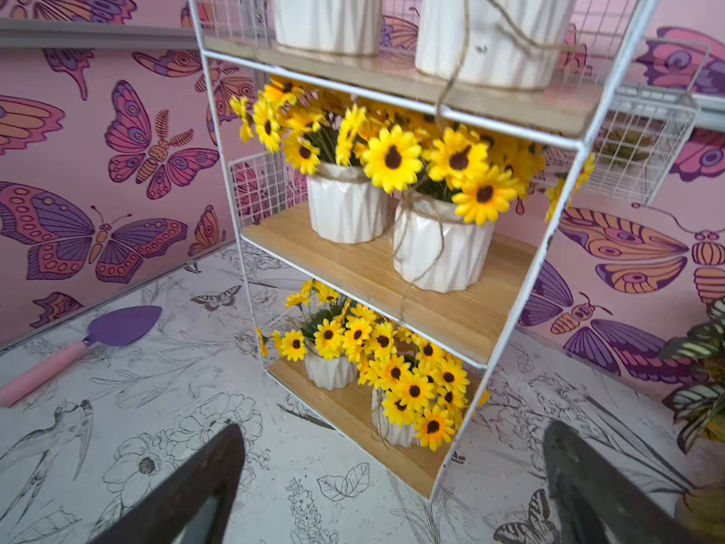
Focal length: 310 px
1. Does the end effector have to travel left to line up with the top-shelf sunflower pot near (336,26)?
Yes
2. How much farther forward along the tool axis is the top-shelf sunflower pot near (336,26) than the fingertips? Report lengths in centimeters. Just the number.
22.3
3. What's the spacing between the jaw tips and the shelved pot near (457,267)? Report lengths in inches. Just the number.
7.3
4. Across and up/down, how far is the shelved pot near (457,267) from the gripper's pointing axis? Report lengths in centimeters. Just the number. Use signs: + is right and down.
(5.3, 3.1)
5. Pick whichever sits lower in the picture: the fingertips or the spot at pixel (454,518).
The spot at pixel (454,518)
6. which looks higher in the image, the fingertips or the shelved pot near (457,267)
The shelved pot near (457,267)
